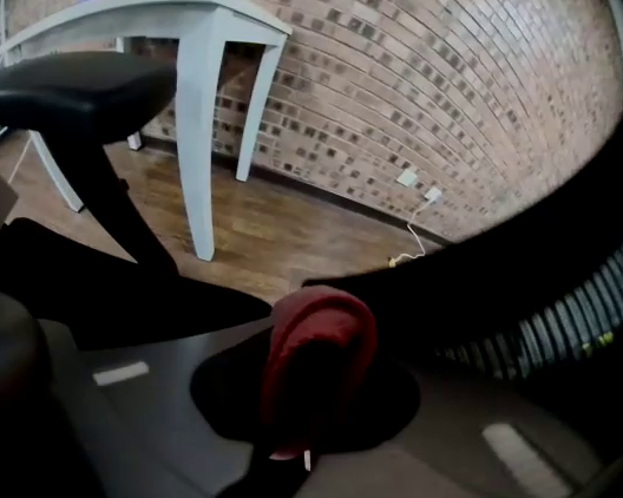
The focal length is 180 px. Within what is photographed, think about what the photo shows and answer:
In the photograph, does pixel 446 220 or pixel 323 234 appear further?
pixel 446 220

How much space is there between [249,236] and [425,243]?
134.5 centimetres

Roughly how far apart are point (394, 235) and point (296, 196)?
0.759 metres

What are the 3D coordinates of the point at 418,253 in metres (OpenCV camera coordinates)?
(0.814, 0.045, 1.243)

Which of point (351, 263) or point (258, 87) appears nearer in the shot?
point (258, 87)

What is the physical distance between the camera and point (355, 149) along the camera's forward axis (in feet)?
2.611

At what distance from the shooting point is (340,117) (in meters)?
0.663

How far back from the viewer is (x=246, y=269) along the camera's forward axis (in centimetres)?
75.1

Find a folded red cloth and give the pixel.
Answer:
(315, 346)

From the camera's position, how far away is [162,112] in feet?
1.958

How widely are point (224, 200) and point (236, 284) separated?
453 millimetres

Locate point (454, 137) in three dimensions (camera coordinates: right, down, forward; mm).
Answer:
(734, -545, 646)

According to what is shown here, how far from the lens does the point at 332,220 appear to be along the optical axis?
41.95 inches

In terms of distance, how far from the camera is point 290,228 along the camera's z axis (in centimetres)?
92.6

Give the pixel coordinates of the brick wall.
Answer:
(428, 74)

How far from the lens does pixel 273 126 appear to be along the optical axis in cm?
72.4

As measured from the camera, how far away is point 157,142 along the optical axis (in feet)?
2.413

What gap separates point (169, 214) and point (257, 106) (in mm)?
641

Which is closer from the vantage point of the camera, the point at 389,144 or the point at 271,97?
the point at 271,97
